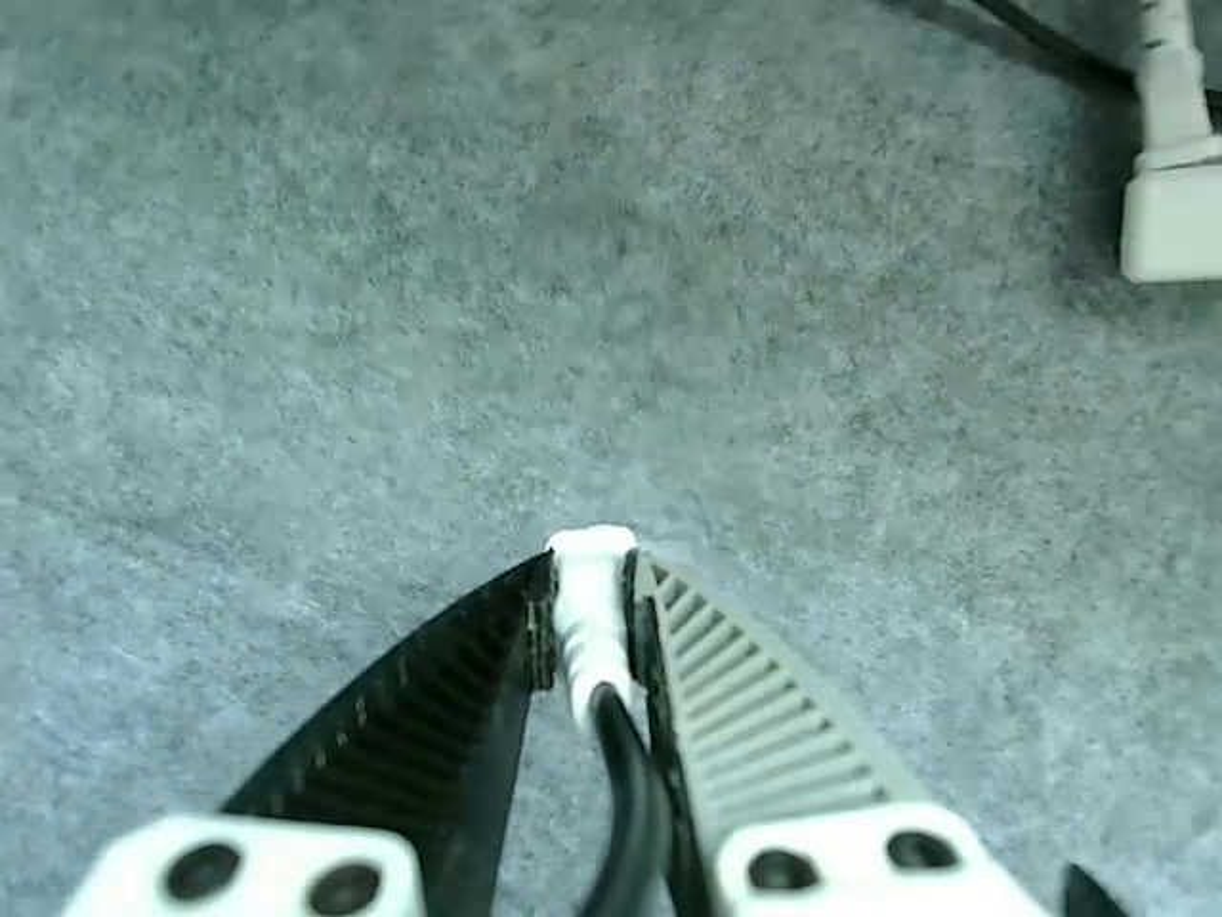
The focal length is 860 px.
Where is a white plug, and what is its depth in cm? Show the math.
Pixel: (587, 554)
Edges: (556, 633), (625, 628)
Size in the image = √((625 − 556)² + (633 − 628)²) = 69 px
Physical size ≈ 1.0 cm
Depth = focal length × physical size ÷ size in the image = 860 × 1.0 ÷ 69 = 12.5 cm
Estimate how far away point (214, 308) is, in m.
0.176
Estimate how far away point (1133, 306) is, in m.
0.184
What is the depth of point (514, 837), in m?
0.201
